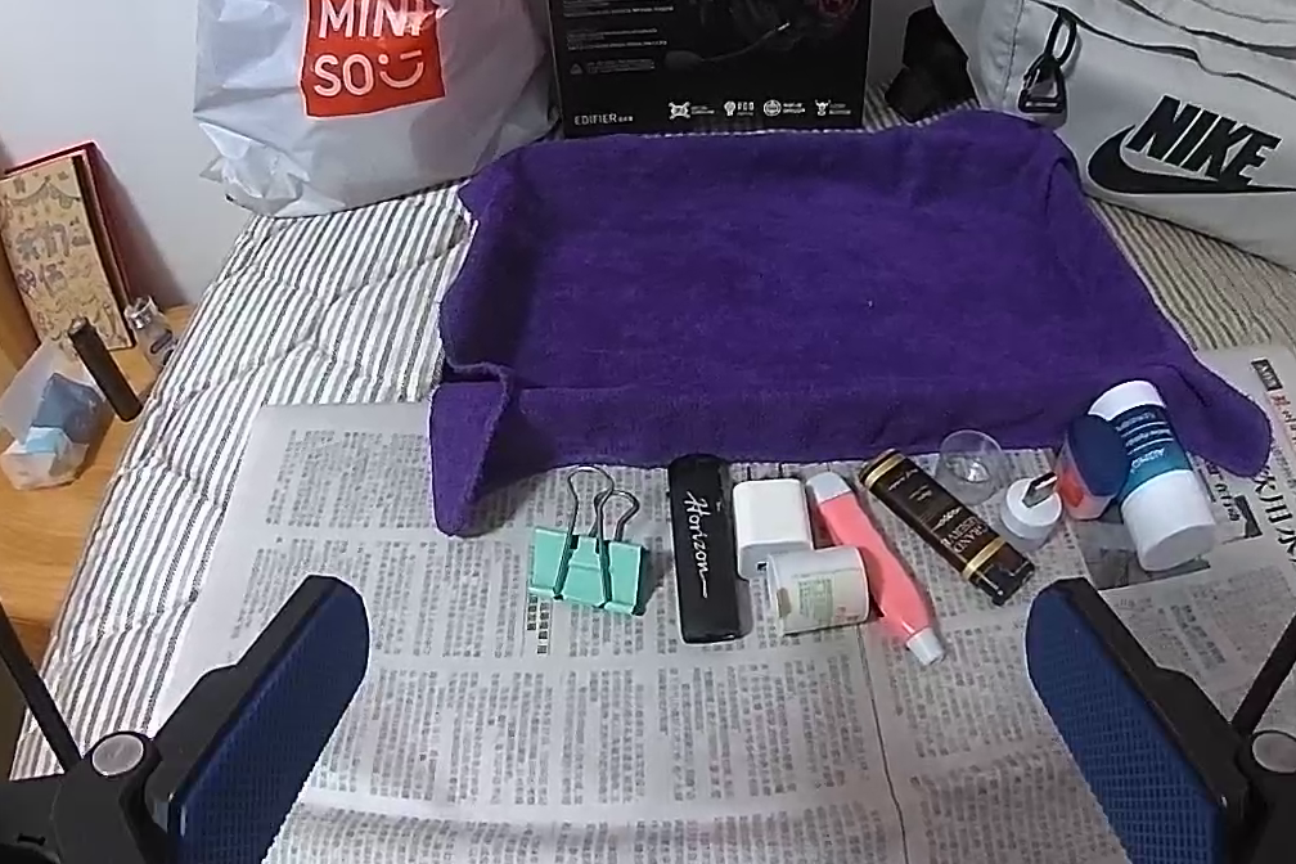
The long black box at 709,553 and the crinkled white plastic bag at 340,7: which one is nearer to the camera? the long black box
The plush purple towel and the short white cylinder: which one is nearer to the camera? the short white cylinder
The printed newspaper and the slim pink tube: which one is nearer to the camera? the printed newspaper
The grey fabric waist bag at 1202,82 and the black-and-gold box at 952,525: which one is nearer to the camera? the black-and-gold box
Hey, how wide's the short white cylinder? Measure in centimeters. about 3.4cm
